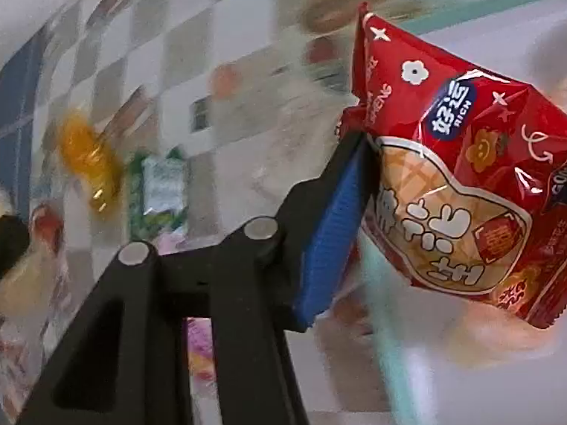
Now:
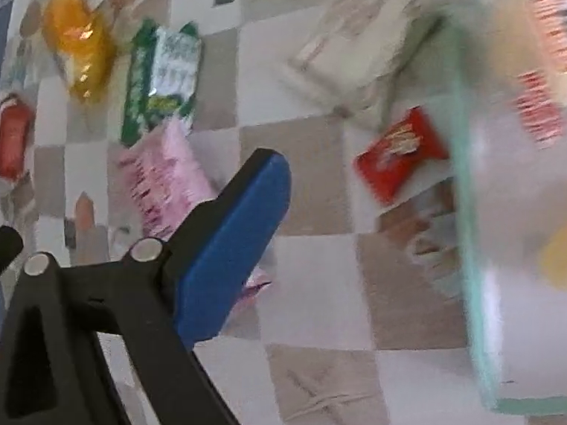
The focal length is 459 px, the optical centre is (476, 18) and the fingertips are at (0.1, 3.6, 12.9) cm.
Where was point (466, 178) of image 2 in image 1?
[377, 278]
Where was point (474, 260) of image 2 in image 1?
[391, 344]
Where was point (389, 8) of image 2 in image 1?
[317, 134]
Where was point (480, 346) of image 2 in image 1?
[403, 412]
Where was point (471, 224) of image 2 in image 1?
[388, 314]
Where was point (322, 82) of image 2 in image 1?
[272, 199]
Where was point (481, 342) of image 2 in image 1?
[404, 408]
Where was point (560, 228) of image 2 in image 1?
[461, 317]
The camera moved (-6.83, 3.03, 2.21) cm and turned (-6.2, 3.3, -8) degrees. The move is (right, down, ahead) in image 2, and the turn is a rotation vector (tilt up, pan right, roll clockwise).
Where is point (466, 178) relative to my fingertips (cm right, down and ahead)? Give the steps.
Same point in image 1: (377, 278)
Lens distortion: too large to triangulate
Depth by eye ≈ 17.3 cm
Right of the camera ≈ -0.4 cm
Down from the camera ≈ 6.3 cm
Offset = (right, down, depth) - fingertips = (-0.4, 6.3, 17.3) - (0.1, 3.6, 12.9) = (-0.5, 2.7, 4.4) cm
If I closed now, would that point be between the fingertips? no
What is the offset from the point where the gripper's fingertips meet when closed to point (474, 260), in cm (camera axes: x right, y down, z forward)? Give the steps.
Same point in image 1: (391, 344)
Lens distortion: too large to triangulate
Depth by eye ≈ 16.3 cm
Right of the camera ≈ -0.1 cm
Down from the camera ≈ 9.5 cm
Offset = (right, down, depth) - fingertips = (-0.1, 9.5, 16.3) - (0.1, 3.6, 12.9) = (-0.2, 5.9, 3.4) cm
If I closed now, would that point be between the fingertips? no
